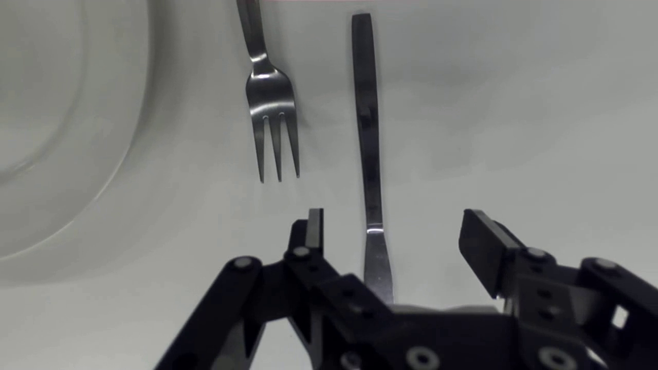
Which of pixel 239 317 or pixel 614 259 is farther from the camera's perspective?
pixel 614 259

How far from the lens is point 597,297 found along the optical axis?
105 mm

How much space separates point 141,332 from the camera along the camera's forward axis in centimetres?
22.5

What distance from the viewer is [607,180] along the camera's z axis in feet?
0.626

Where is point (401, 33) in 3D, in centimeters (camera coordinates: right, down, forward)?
(4.0, -7.8, 18.1)

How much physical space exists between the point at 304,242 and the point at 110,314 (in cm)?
16.9

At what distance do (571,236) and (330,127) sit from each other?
0.488ft

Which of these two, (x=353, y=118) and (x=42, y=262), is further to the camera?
(x=42, y=262)

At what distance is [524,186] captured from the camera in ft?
0.636

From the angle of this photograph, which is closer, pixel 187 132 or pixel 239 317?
pixel 239 317

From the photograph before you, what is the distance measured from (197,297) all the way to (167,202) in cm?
6.2

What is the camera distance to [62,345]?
0.752 ft

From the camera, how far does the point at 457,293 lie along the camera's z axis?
20.9 centimetres

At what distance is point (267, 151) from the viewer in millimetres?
197

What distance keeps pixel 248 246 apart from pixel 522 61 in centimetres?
18.0

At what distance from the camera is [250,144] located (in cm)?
19.7

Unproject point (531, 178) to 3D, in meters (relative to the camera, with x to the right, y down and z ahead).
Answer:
(0.114, -0.004, 0.193)

